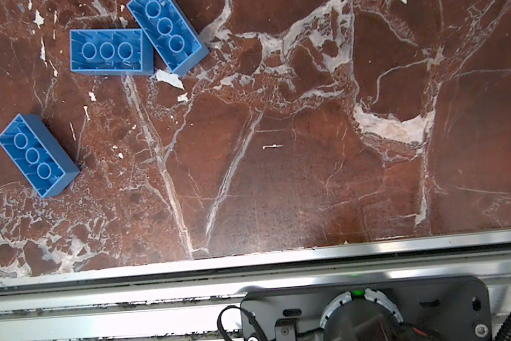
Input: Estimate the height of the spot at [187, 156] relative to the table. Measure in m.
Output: The spot at [187, 156] is 0.000 metres above the table.
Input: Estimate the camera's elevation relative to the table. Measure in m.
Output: The lens's height over the table is 0.304 metres.
